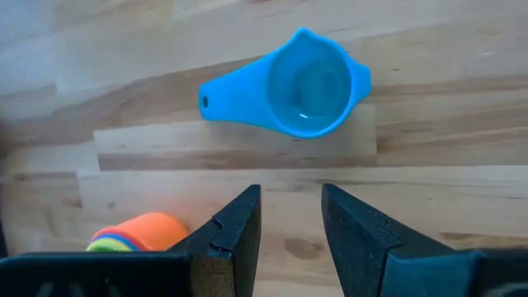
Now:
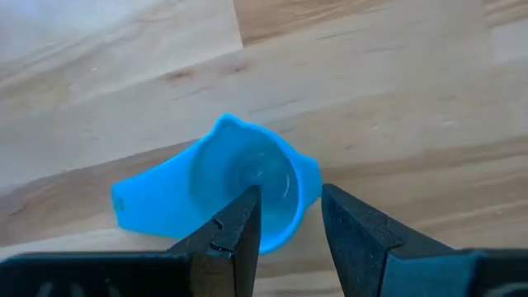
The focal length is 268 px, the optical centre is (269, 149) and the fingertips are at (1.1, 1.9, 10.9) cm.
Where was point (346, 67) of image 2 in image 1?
out of view
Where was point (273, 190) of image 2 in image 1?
[328, 98]
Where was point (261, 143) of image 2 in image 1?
[326, 56]
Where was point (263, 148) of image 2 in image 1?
[327, 61]
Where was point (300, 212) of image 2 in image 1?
[348, 110]
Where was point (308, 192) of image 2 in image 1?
[358, 94]
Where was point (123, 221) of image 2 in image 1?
[208, 114]
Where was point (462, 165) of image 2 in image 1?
[491, 91]
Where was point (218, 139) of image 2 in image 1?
[293, 49]
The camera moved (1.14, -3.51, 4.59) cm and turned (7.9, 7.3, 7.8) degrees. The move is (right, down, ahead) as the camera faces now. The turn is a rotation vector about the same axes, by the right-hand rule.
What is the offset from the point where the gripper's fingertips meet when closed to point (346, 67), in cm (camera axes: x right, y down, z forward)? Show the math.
Match in image 1: out of view, so can't triangulate
Depth: about 14.0 cm
Right of the camera = (x - centre x) * depth / focal length = (346 - 269) * 14.0 / 268 = 4.0 cm
Down from the camera = (y - centre y) * depth / focal length = (67 - 149) * 14.0 / 268 = -4.3 cm
Offset = (right, down, depth) - fingertips = (4.0, -4.3, 14.0) - (1.1, 1.9, 10.9) = (2.9, -6.2, 3.1) cm
Between the fingers? no
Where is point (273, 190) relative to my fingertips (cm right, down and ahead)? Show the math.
Match in image 1: (328, 98)
Lens distortion: small
Without the rotation = (328, 98) rotated by (-7.9, -7.3, -7.8) degrees = (288, 131)
Shift in y = 131 - 190 = -59 px
Pixels from centre = 131 - 149 = -18 px
Depth = (focal length * move down - pixels from centre * move ahead) / shift = (268 * (-3.51) - (-18) * 4.59) / (-59) = (-940.68 - (-82.62)) / (-59) = -858.06 / (-59) = 14.5 cm
Right of the camera = (x - centre x) * depth / focal length = (273 - 269) * 14.5 / 268 = 0.2 cm
Down from the camera = (y - centre y) * depth / focal length = (190 - 149) * 14.5 / 268 = 2.2 cm
Offset = (right, down, depth) - fingertips = (0.2, 2.2, 14.5) - (1.1, 1.9, 10.9) = (-0.9, 0.3, 3.6) cm
Between the fingers? no
